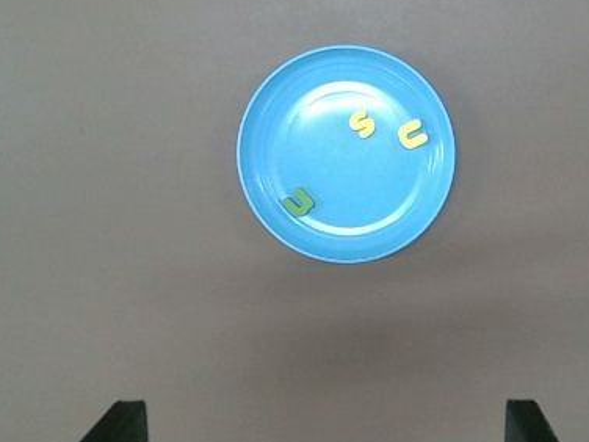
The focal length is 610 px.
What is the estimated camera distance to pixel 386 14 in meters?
0.55

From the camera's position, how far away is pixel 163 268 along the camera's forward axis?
61.9 centimetres

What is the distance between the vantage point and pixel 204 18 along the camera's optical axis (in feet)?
1.88

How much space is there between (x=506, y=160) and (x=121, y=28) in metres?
0.39

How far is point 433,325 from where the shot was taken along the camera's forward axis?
1.926 feet

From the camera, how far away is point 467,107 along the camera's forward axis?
21.53 inches

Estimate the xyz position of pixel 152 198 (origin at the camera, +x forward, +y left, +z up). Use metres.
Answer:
(0.609, 0.136, 0.023)

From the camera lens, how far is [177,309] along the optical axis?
0.62 m

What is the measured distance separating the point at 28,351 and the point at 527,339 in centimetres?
49.9

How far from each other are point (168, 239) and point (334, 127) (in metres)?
0.20

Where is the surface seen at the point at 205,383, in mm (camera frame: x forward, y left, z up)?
(633, 87, -162)

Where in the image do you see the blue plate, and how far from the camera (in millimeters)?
(346, 220), 574 millimeters

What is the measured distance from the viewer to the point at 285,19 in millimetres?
560

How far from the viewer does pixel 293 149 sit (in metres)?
0.57

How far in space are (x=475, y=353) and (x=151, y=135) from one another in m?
0.38

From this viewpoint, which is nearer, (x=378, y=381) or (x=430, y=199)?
(x=430, y=199)

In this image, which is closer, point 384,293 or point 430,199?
point 430,199
